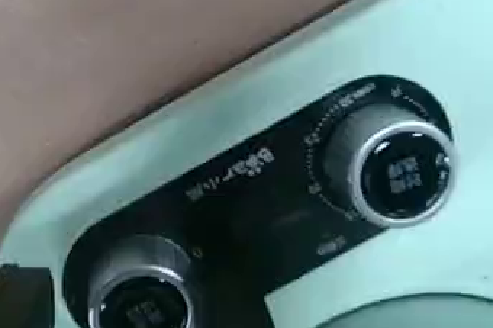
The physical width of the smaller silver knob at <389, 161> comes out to 4 centimetres.
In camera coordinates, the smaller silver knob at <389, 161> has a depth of 16 centimetres.
